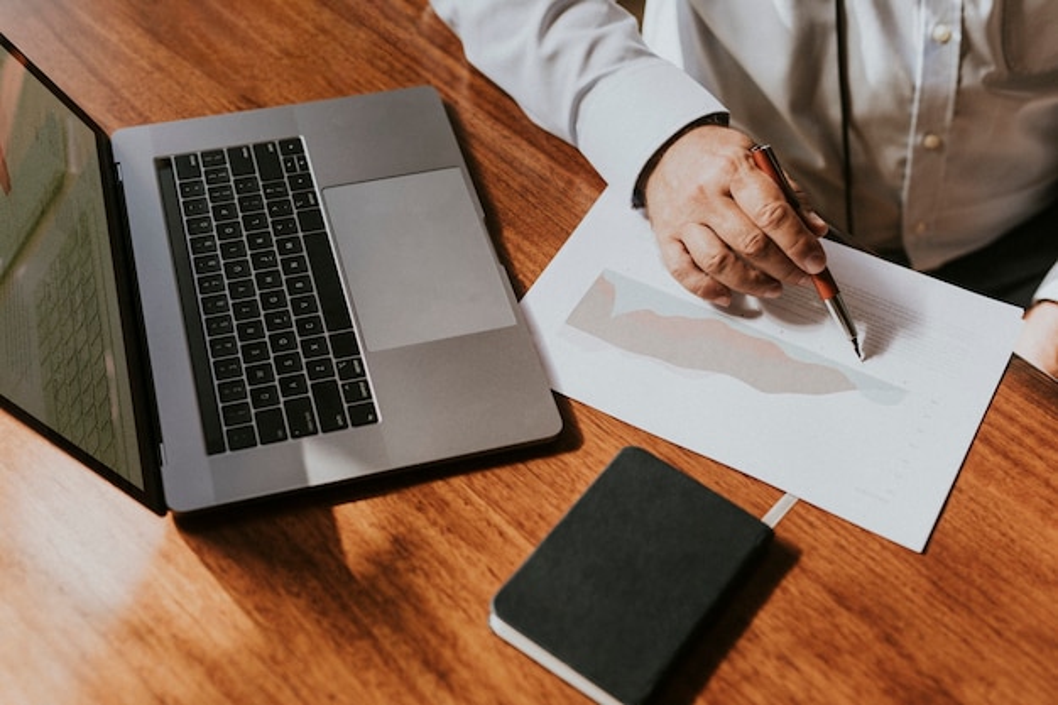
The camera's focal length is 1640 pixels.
**Question:** Less than 3 m between the lens and the shirt cuff at column 638, row 119?
[A] Yes
[B] No
**Answer:** [A] Yes

**Question:** i need the depth for the laptop trackpad at column 416, row 259
[A] 1.2 m
[B] 1.8 m
**Answer:** [A] 1.2 m

**Question:** Report the depth value at the white paper sheet at column 779, row 371.
[A] 1.1 m
[B] 0.6 m
[C] 0.3 m
[D] 2.3 m
**Answer:** [A] 1.1 m

**Question:** distance camera the surface at column 769, row 459
[A] 2.4 m
[B] 1.1 m
[C] 0.5 m
**Answer:** [B] 1.1 m

**Question:** How far does the laptop trackpad at column 416, row 259 sit from the white paper sheet at column 779, row 371?
[A] 0.3 m
[B] 0.1 m
[C] 0.2 m
**Answer:** [A] 0.3 m

**Question:** What's the camera's distance to the surface at column 315, row 100?
[A] 0.6 m
[B] 1.3 m
**Answer:** [B] 1.3 m

**Question:** Estimate depth: the surface at column 817, row 22.
[A] 0.5 m
[B] 0.8 m
[C] 1.3 m
**Answer:** [C] 1.3 m

**Question:** Would the surface at column 551, row 193 be more than 3 m from the camera in this shot?
[A] No
[B] Yes
**Answer:** [A] No

